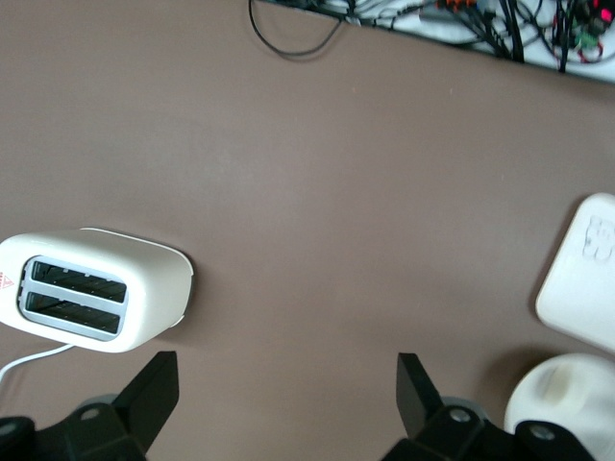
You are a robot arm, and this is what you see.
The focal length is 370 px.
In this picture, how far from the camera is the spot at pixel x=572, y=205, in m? Depth: 0.590 meters.
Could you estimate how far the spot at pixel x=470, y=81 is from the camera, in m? It's roughly 0.592 meters from the lens.
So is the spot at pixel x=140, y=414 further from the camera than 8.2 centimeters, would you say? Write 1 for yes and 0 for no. 1
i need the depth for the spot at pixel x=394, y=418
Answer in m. I'd say 0.616 meters.
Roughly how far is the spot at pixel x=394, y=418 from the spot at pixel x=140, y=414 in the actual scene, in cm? approx 58.9 centimeters
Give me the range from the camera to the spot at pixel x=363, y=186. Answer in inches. I'd say 23.9 inches.
